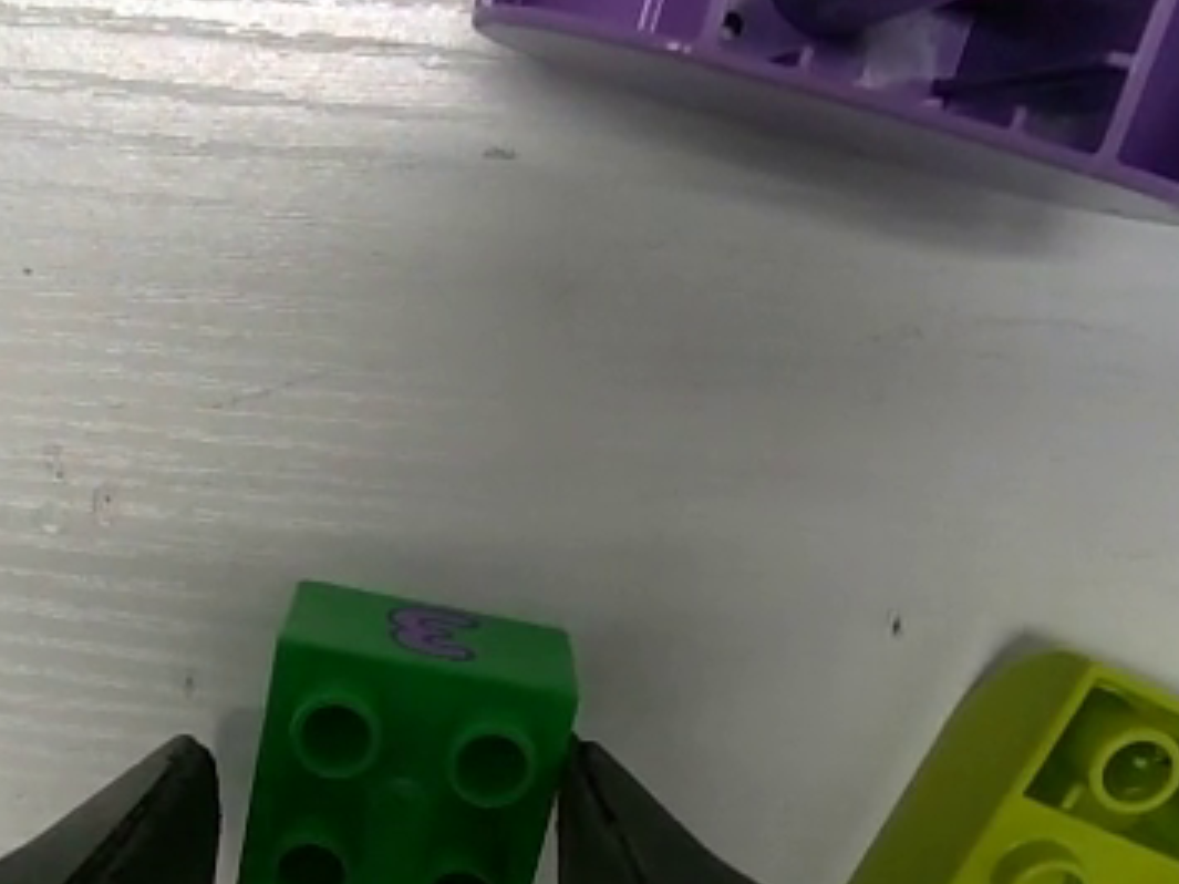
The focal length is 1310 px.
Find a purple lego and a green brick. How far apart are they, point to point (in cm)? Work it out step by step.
Purple lego: at (1061, 78), depth ≈ 9.8 cm
Green brick: at (420, 722), depth ≈ 13.2 cm
Difference in the image plane ≈ 7.1 cm
Depth difference = 13.2 - 9.8 = 3.4 cm
Total distance = sqrt(difference in the image plane^2 + depth difference^2) = sqrt(7.1^2 + 3.4^2) = 7.9 cm
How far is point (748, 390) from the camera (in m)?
0.14
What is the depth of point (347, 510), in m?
0.15
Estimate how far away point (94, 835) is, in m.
0.11
